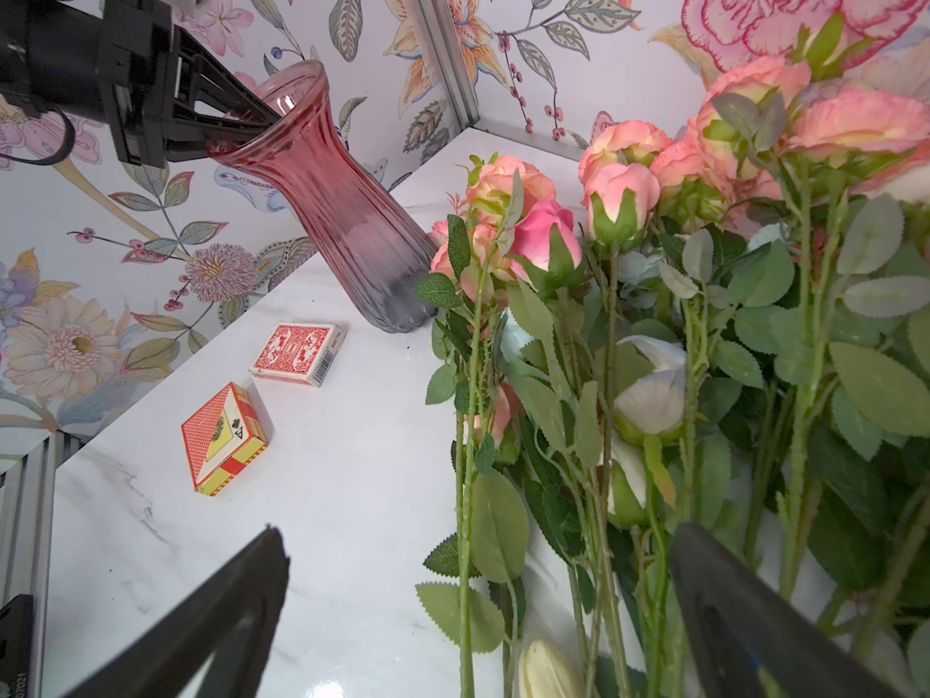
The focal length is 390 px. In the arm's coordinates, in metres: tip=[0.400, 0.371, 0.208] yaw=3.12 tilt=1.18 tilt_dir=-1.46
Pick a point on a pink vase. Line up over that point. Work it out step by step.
Pink vase: at (370, 241)
Going straight down, the gripper lands at: (570, 631)
Gap right in the picture ~ -0.122 m
Gap up in the picture ~ 0.251 m
Picture right, in the arm's axes = (cos(yaw), sin(yaw)) = (cos(3.12), sin(3.12)) = (-1.000, 0.022)
Picture up, in the arm's axes = (-sin(yaw), cos(yaw)) = (-0.022, -1.000)
Move = gap right * picture right + gap up * picture up = -0.122 * (-1.000, 0.022) + 0.251 * (-0.022, -1.000) = (0.116, -0.254) m
New position = tip + move = (0.400, 0.371) + (0.116, -0.254) = (0.516, 0.117) m
Length of the move = sqrt(0.116**2 + (-0.254)**2) = 0.279 m
Lined up before moving (within 0.02 m)? 0.279 >= 0.02, so no
